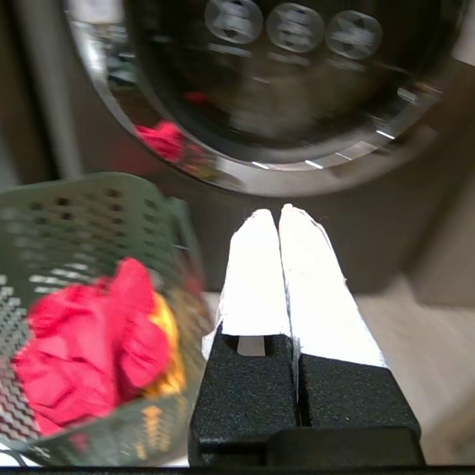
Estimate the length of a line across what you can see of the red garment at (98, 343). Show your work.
Physical size ~ 20.2 cm
Opposite edges: (18, 377), (151, 322)
Apparent size = sqrt((151 - 18)**2 + (377 - 322)**2) = 144 px
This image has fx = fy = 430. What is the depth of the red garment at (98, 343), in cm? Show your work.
Distance from the camera = focal length * physical size / apparent size = 430 * 20.2 / 144 = 60.3 cm
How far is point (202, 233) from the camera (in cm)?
76.5
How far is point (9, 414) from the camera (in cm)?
52.9
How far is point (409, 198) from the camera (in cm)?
72.3
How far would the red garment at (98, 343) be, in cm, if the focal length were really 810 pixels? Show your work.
Distance from the camera = focal length * physical size / apparent size = 810 * 20.2 / 144 = 113.6 cm
